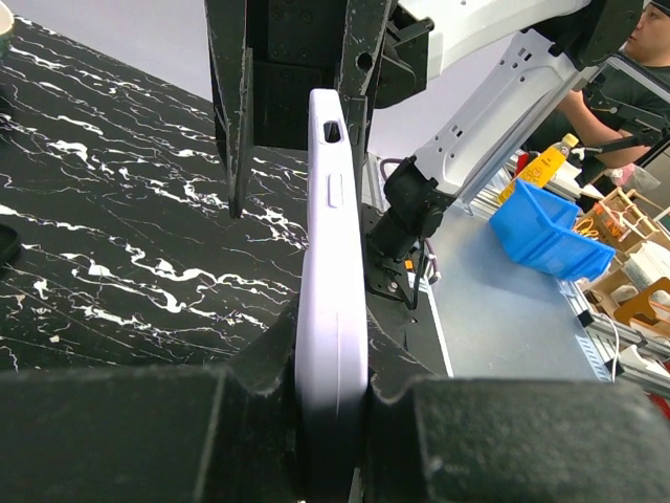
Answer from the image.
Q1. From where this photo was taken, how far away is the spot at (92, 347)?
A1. 338 mm

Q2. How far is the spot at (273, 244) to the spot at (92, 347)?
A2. 247 mm

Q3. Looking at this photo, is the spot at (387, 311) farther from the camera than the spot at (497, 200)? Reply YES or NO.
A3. NO

